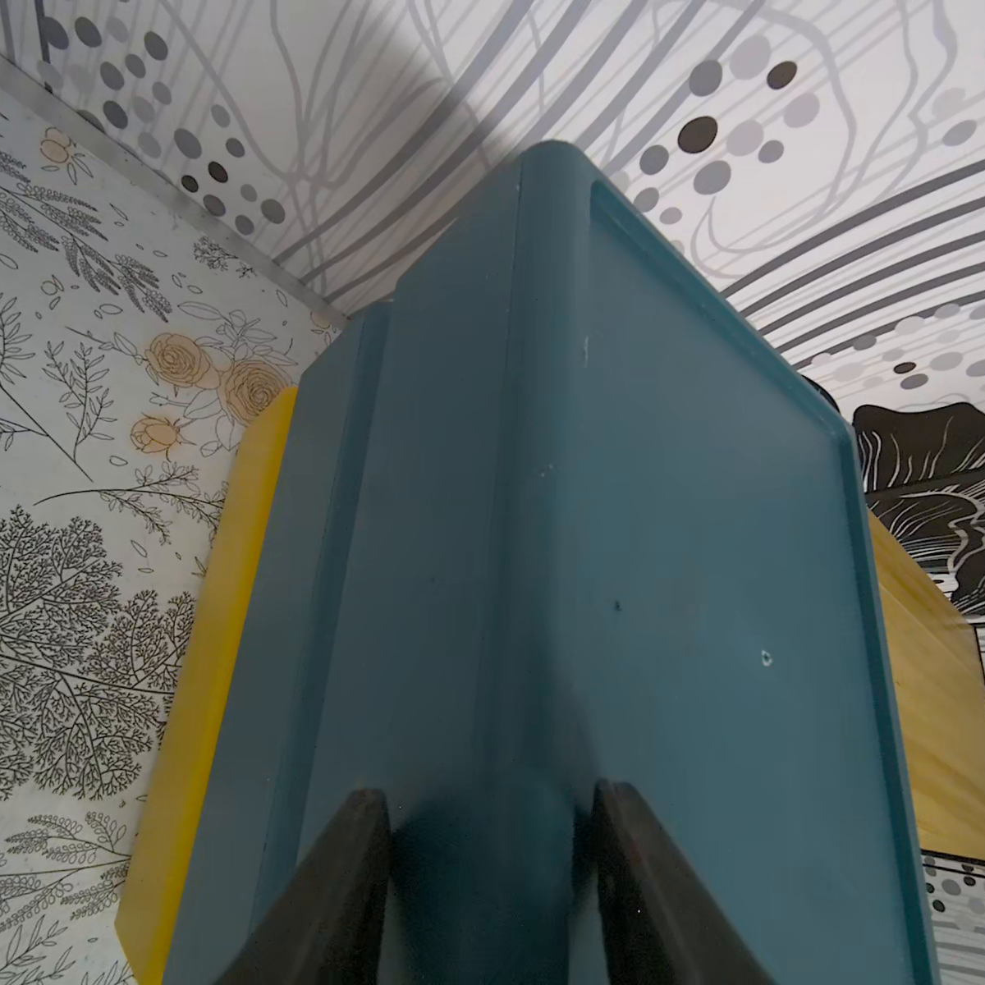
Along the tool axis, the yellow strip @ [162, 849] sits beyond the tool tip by 5.6 cm.
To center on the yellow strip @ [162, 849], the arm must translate left.
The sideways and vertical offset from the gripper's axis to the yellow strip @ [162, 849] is 11.0 cm left and 10.0 cm down.
